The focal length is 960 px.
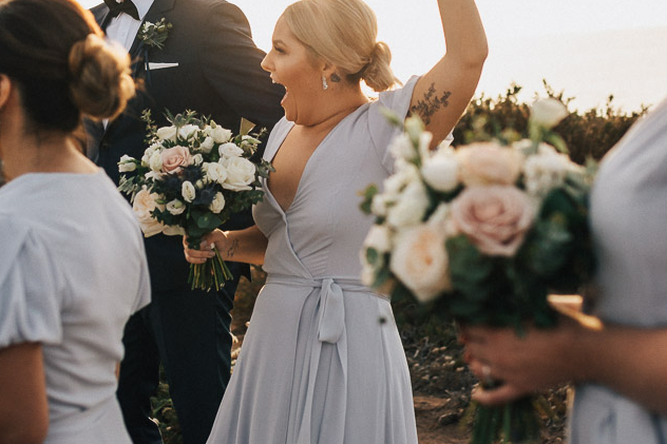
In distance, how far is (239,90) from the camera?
454 centimetres

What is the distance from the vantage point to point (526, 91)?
584 inches

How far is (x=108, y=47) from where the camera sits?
230cm

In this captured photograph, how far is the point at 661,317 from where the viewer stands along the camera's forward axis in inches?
69.5

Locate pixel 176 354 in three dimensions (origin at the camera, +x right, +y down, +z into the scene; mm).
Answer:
(-712, 595, 4395)

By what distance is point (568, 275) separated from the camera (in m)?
1.82

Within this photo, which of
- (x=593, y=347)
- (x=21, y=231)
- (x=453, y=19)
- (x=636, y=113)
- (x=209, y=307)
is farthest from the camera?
(x=636, y=113)

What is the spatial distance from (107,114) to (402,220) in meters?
0.85

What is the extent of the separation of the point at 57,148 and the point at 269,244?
159 cm

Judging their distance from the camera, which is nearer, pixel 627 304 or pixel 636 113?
pixel 627 304

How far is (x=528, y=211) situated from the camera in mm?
1762

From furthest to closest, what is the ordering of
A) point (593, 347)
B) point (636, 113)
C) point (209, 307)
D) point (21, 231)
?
point (636, 113), point (209, 307), point (21, 231), point (593, 347)

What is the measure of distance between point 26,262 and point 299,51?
1749 mm

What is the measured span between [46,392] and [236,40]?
2.63m

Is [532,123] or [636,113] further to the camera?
[636,113]

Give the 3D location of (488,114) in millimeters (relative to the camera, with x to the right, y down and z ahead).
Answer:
(1791, -1259, 11138)

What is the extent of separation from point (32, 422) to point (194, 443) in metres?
2.34

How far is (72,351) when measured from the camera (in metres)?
2.28

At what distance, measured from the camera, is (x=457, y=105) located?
11.0 ft

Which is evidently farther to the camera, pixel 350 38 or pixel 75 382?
pixel 350 38

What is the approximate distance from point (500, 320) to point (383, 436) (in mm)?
1841

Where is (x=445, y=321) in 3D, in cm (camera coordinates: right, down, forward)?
(22, 19, 194)

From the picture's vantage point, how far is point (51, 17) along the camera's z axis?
223 centimetres
